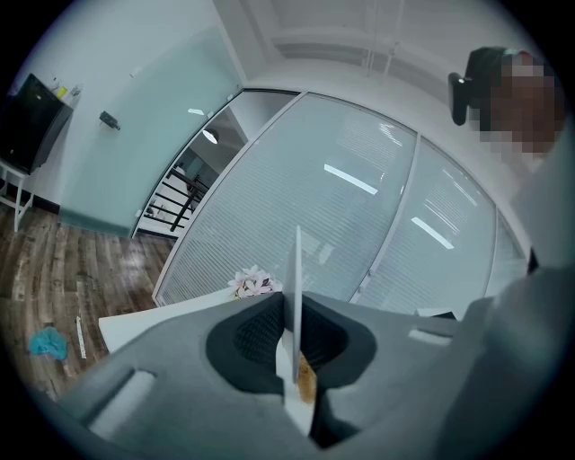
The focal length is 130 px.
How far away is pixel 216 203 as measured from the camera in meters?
0.866

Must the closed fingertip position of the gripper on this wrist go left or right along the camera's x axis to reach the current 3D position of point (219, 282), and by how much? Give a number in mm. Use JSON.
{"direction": "left", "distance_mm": 416}

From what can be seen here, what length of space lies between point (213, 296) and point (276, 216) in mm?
510

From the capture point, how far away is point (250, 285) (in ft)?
1.170

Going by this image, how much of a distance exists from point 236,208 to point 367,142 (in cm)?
100.8

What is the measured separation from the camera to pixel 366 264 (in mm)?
628

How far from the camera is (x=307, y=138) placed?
2.842 ft

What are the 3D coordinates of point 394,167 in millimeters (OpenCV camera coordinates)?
(709, -391, 713)

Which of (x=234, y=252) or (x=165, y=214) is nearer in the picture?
(x=234, y=252)

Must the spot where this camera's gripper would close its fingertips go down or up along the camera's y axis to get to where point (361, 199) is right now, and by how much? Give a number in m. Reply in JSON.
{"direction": "up", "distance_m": 0.207}

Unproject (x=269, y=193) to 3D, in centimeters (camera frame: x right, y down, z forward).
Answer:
(-11.0, -20.4, 81.2)

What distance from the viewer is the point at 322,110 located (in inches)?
36.34

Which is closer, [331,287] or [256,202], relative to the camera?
[331,287]

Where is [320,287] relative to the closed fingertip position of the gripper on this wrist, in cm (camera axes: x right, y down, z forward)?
(16.1, 25.3, 53.5)

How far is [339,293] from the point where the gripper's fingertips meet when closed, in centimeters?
63.7

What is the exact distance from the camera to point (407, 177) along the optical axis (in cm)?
67.9

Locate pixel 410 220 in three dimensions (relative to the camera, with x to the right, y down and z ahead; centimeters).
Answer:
(71.0, -3.6, 62.5)

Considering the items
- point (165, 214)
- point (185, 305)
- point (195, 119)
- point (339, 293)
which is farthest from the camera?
point (165, 214)

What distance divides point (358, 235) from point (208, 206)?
0.972m

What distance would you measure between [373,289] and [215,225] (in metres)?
0.999

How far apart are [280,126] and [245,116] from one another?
1445 millimetres

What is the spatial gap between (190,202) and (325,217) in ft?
6.801

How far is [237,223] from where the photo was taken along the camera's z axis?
31.69 inches

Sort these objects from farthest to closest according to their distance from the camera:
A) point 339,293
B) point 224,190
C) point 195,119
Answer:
1. point 195,119
2. point 224,190
3. point 339,293

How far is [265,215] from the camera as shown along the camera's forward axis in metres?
0.784

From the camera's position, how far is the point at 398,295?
1.824 feet

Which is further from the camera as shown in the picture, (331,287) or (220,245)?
(220,245)
